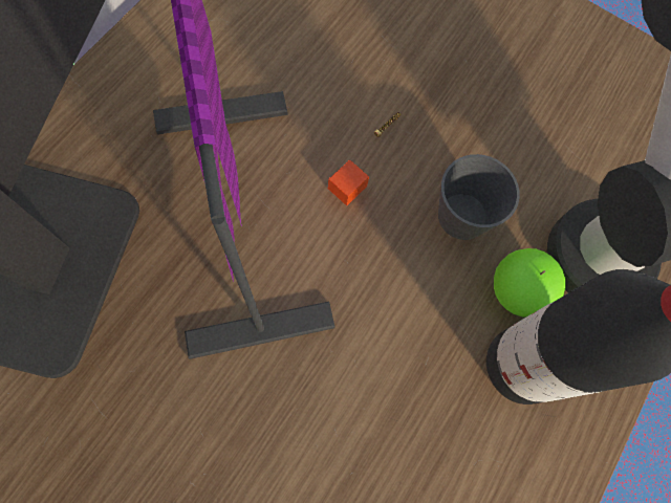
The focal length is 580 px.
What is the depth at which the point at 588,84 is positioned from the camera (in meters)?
0.777

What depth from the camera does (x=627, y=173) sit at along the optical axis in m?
0.521

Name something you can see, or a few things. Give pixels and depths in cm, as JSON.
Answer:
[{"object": "block", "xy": [348, 182], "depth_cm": 68.1}, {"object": "bottle", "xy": [600, 337], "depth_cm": 41.1}, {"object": "cup", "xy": [476, 196], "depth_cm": 70.5}]

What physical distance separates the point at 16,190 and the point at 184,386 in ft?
0.975

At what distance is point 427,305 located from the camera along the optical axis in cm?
66.7

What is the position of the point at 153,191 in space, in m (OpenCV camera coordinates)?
(-0.214, -0.071, 0.696)

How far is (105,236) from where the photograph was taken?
0.665m

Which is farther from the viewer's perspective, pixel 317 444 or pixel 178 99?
pixel 178 99

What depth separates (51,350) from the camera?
2.042 ft

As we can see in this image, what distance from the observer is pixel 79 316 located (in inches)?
25.00

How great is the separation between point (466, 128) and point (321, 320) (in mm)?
316

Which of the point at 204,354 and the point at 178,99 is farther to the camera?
the point at 178,99

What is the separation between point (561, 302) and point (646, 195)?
13.1cm

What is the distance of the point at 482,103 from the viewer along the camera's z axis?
0.758 meters

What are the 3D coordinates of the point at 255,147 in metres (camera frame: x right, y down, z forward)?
(-0.099, -0.129, 0.721)

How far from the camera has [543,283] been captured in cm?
60.8

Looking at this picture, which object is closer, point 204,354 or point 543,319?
point 543,319

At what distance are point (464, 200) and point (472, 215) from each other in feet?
0.068
